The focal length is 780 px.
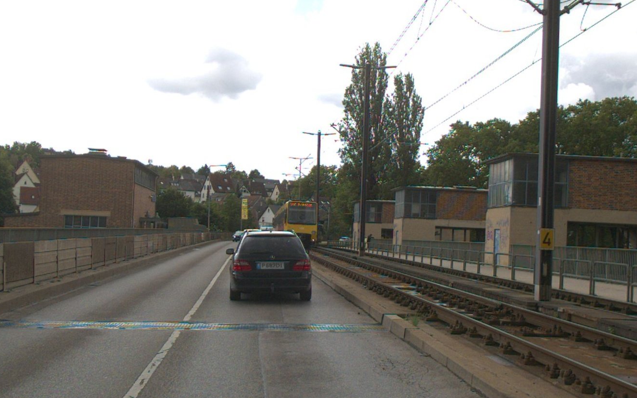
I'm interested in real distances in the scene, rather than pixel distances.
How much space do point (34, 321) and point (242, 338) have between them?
3797 millimetres

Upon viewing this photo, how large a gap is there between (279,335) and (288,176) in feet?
185

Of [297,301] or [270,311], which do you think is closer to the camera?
[270,311]

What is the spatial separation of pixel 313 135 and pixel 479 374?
60189 millimetres

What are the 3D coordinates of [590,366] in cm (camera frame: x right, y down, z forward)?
(263, 155, 764)

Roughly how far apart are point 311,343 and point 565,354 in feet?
10.5

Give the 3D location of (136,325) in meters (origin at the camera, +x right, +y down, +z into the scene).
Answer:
(-2.81, 1.86, 11.87)

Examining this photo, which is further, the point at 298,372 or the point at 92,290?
the point at 92,290

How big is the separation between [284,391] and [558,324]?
6.24 meters

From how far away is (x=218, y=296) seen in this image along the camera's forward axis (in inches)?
675

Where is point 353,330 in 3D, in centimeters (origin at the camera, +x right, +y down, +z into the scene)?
(53, 192, 1187)

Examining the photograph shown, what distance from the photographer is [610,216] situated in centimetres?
3914

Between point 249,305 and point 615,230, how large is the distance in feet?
99.0

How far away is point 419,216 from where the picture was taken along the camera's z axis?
66152mm

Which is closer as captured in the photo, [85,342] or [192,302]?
[85,342]

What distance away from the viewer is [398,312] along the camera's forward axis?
1309 cm

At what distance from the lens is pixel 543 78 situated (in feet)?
50.4

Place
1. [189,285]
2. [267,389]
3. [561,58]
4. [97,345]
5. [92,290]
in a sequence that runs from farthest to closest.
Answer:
[189,285]
[92,290]
[561,58]
[97,345]
[267,389]

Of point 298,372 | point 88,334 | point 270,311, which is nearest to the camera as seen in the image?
point 298,372

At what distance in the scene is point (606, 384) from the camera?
7.01m

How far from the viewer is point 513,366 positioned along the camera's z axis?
8591mm

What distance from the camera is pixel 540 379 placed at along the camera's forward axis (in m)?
7.38

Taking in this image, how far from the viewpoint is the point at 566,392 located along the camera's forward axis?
724cm
